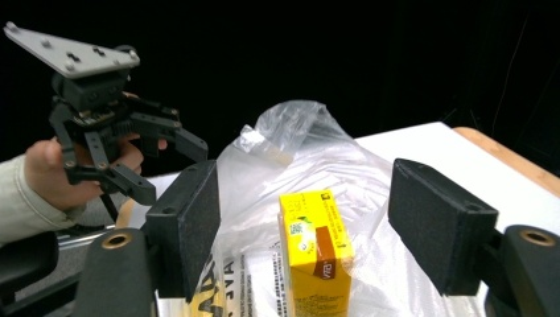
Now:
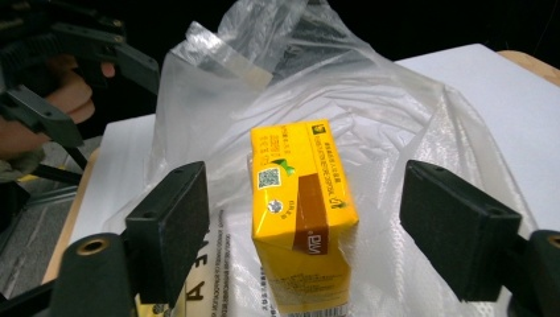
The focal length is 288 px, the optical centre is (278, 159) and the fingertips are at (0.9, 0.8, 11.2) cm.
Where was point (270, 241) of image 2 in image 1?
[300, 267]
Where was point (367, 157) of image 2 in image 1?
[357, 214]
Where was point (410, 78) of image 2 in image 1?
[382, 163]
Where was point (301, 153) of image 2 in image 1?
[316, 213]
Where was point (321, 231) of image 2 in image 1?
[332, 262]
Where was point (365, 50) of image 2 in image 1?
[354, 144]
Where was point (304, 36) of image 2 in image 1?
[313, 131]
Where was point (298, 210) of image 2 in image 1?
[317, 248]
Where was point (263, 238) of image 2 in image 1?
[296, 266]
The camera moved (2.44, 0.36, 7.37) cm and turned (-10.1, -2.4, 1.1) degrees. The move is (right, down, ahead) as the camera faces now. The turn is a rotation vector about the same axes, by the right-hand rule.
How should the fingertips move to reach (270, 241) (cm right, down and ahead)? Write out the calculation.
Match in image 1: (300, 267)
Lens distortion: small
With the camera's turn undone = (300, 267) rotated by (10.1, 2.4, -1.1) degrees = (312, 212)
Shift in x = 312 - 270 = 42 px
Pixels from centre = 312 - 278 = 34 px
Depth = (focal length * move right - pixels from centre * move ahead) / shift = (288 * 2.44 - 34 * 7.37) / 42 = (702.72 - 250.58) / 42 = 452.14 / 42 = 10.8 cm
Right of the camera = (x - centre x) * depth / focal length = (270 - 278) * 10.8 / 288 = -0.3 cm
Down from the camera = (y - centre y) * depth / focal length = (241 - 159) * 10.8 / 288 = 3.1 cm
From the fingertips = (right, down, depth) - fingertips = (-0.3, 3.1, 10.8) - (0.9, 0.8, 11.2) = (-1.2, 2.3, -0.4) cm
Between the fingers? no
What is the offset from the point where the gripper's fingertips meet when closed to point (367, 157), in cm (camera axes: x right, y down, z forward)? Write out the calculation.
Match in image 1: (357, 214)
Lens distortion: small
With the camera's turn undone = (357, 214) rotated by (10.1, 2.4, -1.1) degrees = (369, 161)
Shift in y = 161 - 157 = 4 px, too small to triangulate
Estimated depth ~ 24.2 cm
Right of the camera = (x - centre x) * depth / focal length = (367 - 278) * 24.2 / 288 = 7.5 cm
Down from the camera = (y - centre y) * depth / focal length = (157 - 159) * 24.2 / 288 = -0.2 cm
From the fingertips = (right, down, depth) - fingertips = (7.5, -0.2, 24.2) - (0.9, 0.8, 11.2) = (6.6, -1.0, 13.0) cm
Between the fingers? no
